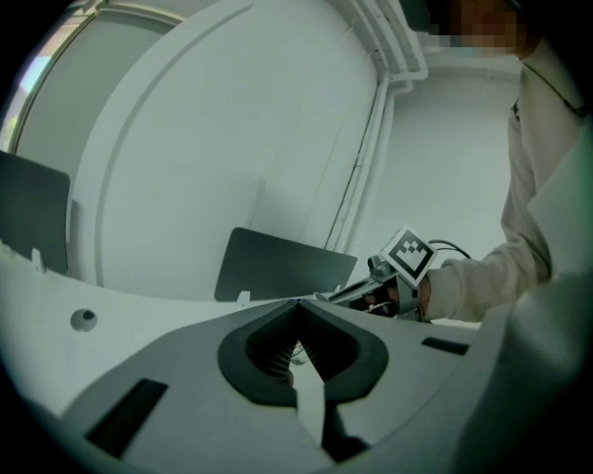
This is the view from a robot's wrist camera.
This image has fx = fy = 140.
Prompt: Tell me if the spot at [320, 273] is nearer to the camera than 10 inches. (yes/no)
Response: no

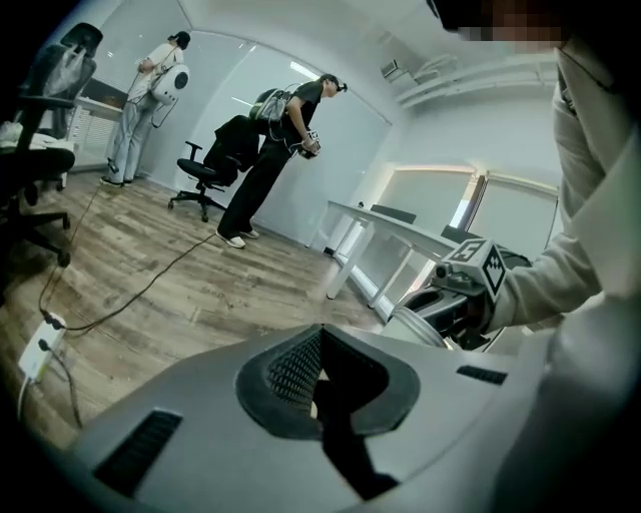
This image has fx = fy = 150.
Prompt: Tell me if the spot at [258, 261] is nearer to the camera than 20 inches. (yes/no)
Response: no

